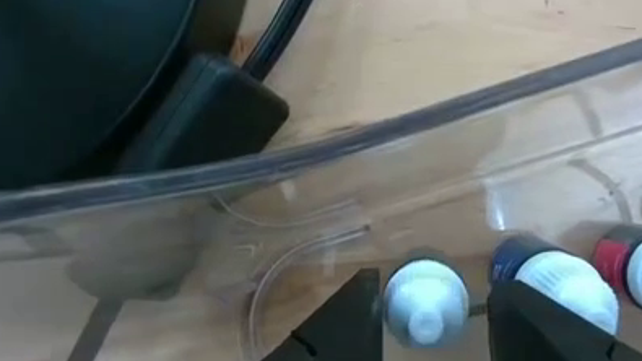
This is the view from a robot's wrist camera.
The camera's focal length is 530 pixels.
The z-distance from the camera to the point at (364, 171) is 15 cm.
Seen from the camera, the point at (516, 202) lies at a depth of 14 cm.
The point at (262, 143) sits 15 cm from the camera.
